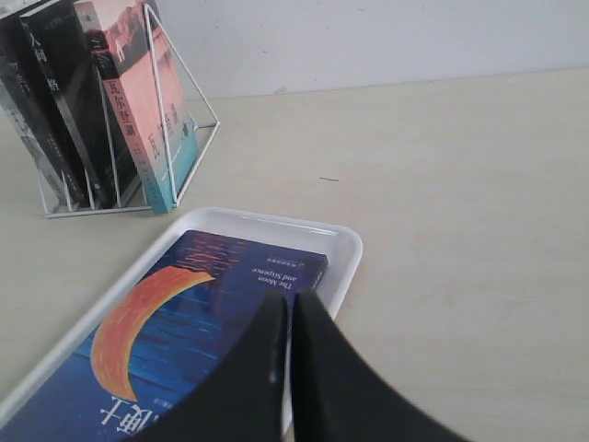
The estimated distance from the pink-and-teal book seen at 138,110 to the blue book seen at 192,322 is 210 millimetres.
In camera coordinates, the surface at 437,361 has a depth of 293 millimetres.
Looking through the camera, the tray seen at 343,241 is about 393 millimetres away.
The actual distance between the surface at 111,187 and the tray seen at 343,241 is close to 280 millimetres.
From the viewpoint of this photo, the pink-and-teal book seen at 138,110 is 428 millimetres away.
The distance from the camera to the surface at 57,303 is 401 millimetres.
